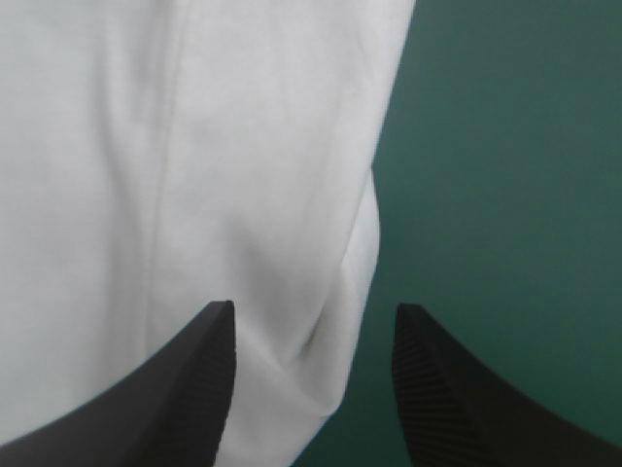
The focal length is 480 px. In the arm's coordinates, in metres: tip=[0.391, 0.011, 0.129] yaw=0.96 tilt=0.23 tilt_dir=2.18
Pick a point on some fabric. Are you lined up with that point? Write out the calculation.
Fabric: at (189, 140)
Where the gripper would land: (303, 286)
Offset right in the picture ≈ -0.038 m
Offset up in the picture ≈ 0.049 m
Picture right, in the arm's axes = (cos(yaw), sin(yaw)) = (cos(0.96), sin(0.96)) = (0.574, 0.819)
Picture up, in the arm's axes = (-sin(yaw), cos(yaw)) = (-0.819, 0.574)
Move = offset right × picture right + offset up × picture up = -0.038 × (0.574, 0.819) + 0.049 × (-0.819, 0.574) = (-0.062, -0.003) m
Goal = tip + move = (0.391, 0.011) + (-0.062, -0.003) = (0.329, 0.008) m
Distance to move = √((-0.062)² + (-0.003)²) = 0.062 m
Lined up (within 0.02 m)? 0.062 ≥ 0.02, so no
